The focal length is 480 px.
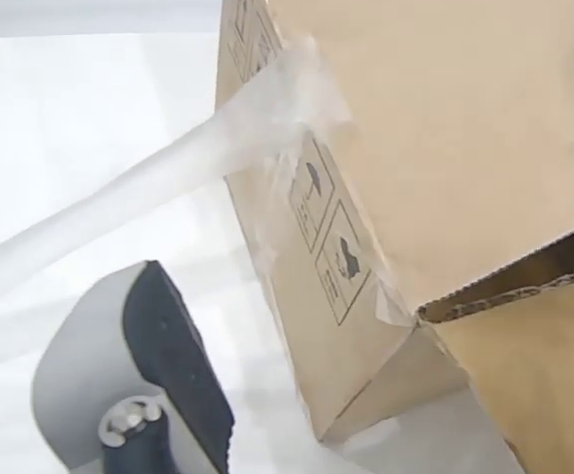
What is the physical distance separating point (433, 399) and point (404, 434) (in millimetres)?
30

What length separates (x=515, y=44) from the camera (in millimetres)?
171

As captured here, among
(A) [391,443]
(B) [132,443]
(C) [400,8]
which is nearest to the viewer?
(B) [132,443]

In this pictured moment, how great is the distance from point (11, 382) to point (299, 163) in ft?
0.636

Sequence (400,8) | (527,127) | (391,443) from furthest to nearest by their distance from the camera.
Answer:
(391,443)
(400,8)
(527,127)

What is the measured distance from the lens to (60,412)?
0.287 ft

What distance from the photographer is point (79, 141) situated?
38.0 cm

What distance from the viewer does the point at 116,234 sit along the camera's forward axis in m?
0.340

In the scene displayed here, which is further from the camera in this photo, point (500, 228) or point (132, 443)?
point (500, 228)

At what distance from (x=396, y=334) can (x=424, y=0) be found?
0.137 metres

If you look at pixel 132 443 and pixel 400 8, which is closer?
pixel 132 443

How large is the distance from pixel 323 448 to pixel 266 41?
0.221m

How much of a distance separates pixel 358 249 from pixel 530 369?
0.248 feet

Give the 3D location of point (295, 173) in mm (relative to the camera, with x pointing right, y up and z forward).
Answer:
(4, 29, 230)

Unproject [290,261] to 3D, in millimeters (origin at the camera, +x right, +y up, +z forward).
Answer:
(2, -13, 263)

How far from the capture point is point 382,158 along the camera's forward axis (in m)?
0.180

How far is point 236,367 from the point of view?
11.80 inches

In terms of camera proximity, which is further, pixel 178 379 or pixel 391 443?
pixel 391 443

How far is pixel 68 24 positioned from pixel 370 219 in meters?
1.457

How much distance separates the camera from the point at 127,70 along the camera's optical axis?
42.9 centimetres

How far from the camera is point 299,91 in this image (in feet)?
0.668

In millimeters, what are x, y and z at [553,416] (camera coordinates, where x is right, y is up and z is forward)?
(82, -56, 131)

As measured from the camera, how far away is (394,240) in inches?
6.53
